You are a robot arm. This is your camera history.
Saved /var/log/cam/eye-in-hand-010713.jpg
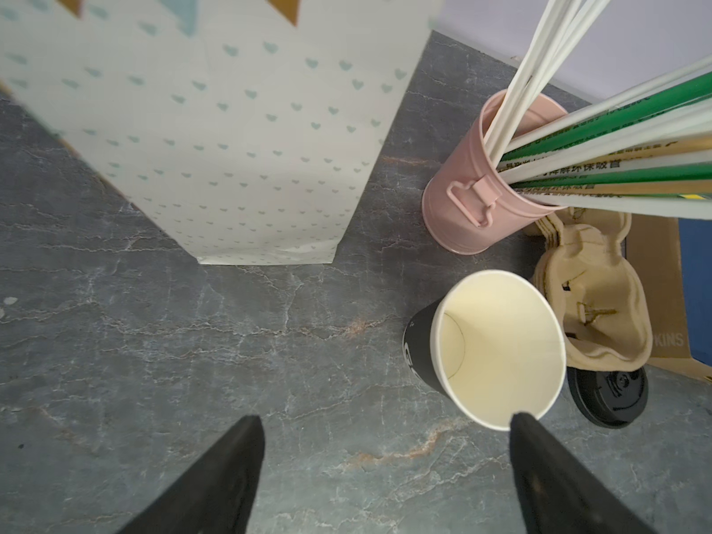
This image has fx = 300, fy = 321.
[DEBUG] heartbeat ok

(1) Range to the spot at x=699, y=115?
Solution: around 14.8 cm
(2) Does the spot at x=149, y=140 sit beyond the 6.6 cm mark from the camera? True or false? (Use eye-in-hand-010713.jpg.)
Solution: true
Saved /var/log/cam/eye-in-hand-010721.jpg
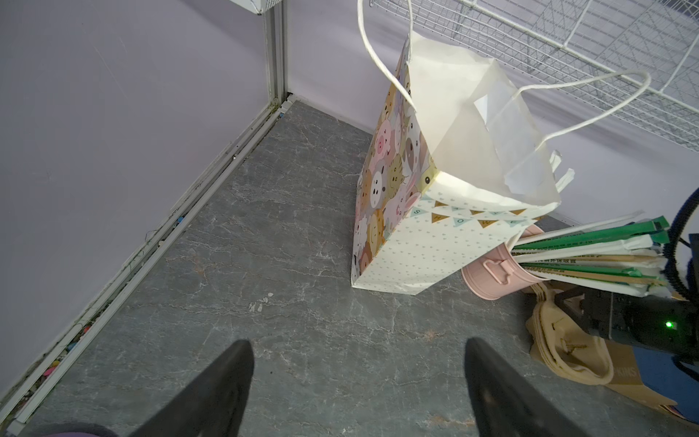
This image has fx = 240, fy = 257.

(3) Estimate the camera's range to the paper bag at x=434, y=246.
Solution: around 27.3 cm
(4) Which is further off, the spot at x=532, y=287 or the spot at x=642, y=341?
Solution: the spot at x=532, y=287
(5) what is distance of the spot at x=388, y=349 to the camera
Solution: around 36.8 cm
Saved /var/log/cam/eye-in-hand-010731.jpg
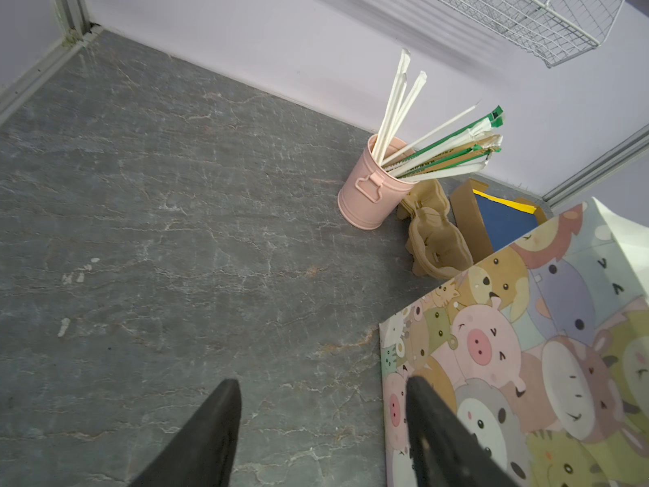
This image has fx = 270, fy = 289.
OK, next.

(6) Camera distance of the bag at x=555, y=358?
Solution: around 18.7 cm
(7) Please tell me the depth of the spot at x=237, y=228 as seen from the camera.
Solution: around 38.3 cm
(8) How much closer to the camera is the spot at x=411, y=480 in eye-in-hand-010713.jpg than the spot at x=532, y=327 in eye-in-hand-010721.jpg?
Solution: 16.1 cm
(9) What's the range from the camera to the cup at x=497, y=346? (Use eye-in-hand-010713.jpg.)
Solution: around 23.4 cm
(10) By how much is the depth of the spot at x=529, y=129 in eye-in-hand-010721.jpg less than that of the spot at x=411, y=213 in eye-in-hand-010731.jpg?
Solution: 21.5 cm
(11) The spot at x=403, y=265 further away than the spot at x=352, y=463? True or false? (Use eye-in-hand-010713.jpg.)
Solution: true
